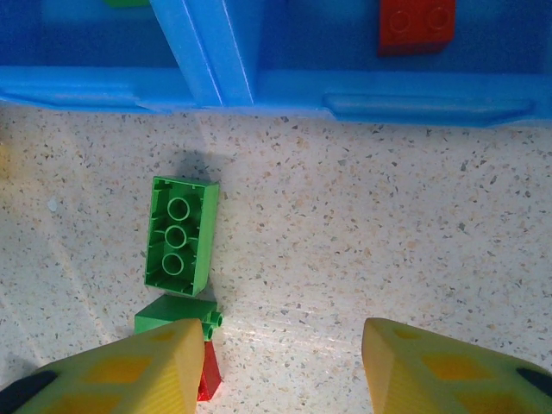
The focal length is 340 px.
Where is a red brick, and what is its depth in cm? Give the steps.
Position in the image: (417, 24)
Edge pixels: (379, 28), (454, 28)
Apparent size = 454 - 379 = 75 px
Actual size ≈ 3.2 cm
Distance = focal length × actual size / apparent size = 340 × 3.2 / 75 = 14.5 cm
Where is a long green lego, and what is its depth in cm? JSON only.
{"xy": [179, 235], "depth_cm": 19.6}
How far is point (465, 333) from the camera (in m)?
0.19
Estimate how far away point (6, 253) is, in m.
0.24
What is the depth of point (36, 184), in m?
0.23
